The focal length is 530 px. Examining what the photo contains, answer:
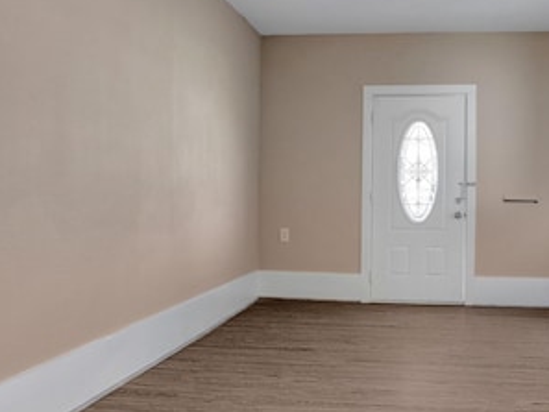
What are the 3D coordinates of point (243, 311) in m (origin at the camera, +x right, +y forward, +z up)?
(-0.24, 4.74, -0.92)

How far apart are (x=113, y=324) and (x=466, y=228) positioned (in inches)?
128

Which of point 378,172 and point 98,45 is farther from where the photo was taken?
point 378,172

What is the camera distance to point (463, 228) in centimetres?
478

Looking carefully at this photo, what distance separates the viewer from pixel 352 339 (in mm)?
3728

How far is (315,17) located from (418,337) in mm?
2805

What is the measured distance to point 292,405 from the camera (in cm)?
256

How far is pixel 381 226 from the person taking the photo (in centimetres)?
498

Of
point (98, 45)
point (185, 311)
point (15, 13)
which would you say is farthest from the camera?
point (185, 311)

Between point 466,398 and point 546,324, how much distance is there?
6.11ft

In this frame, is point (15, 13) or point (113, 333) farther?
point (113, 333)

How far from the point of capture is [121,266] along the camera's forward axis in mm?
2961

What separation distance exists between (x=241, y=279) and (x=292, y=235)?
0.71 metres

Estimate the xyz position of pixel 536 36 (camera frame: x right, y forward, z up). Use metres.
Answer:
(2.44, 4.50, 1.58)

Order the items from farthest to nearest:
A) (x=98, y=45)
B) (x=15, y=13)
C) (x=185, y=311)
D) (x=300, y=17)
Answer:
(x=300, y=17), (x=185, y=311), (x=98, y=45), (x=15, y=13)

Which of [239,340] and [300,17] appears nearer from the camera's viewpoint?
[239,340]

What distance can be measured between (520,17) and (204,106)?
272 centimetres

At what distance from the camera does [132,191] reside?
10.0 ft

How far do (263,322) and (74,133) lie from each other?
2.29 m

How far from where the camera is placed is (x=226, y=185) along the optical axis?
448 centimetres

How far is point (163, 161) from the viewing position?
340 cm

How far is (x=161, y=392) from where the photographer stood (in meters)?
2.83

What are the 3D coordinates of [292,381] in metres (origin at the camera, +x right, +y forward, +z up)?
(0.12, 2.89, -0.95)
